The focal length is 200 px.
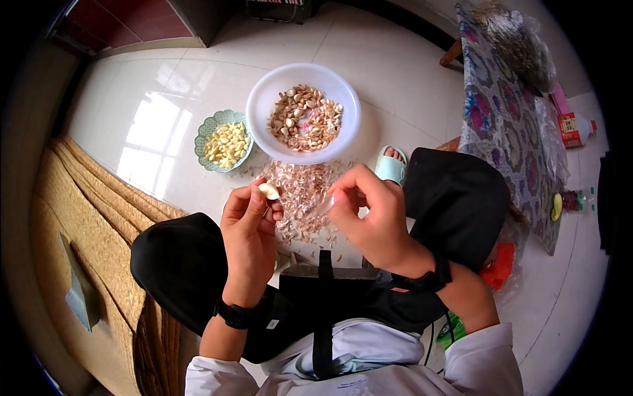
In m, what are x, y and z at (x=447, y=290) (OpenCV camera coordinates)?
(0.174, 0.105, 0.185)

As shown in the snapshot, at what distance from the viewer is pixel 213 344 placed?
20.5cm

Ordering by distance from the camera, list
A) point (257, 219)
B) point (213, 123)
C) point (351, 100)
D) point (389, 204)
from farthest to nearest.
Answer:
point (213, 123) → point (351, 100) → point (257, 219) → point (389, 204)

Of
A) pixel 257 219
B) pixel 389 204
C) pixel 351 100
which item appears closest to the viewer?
pixel 389 204

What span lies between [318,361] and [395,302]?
15.7 cm

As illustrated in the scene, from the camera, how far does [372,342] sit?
9.99 inches

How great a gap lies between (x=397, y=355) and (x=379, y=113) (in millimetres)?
694

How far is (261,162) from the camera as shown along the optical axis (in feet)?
2.08

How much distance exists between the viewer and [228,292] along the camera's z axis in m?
0.21

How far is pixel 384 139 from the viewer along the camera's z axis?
63.0 centimetres

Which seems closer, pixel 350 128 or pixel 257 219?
pixel 257 219

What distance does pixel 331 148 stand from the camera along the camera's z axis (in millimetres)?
580

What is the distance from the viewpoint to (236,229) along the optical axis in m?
0.21

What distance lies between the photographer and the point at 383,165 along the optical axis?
59.6 centimetres

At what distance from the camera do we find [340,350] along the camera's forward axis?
0.25 metres

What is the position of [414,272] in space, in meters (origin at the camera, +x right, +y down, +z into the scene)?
(0.111, 0.070, 0.176)

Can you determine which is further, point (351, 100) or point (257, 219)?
point (351, 100)

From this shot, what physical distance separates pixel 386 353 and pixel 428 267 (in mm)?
189

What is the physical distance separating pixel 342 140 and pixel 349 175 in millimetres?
433

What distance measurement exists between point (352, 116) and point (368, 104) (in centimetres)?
13.1

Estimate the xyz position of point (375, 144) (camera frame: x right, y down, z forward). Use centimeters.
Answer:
(23.6, -19.7, 63.1)

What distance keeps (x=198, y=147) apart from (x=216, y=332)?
1.898 ft

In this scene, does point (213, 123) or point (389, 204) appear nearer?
point (389, 204)
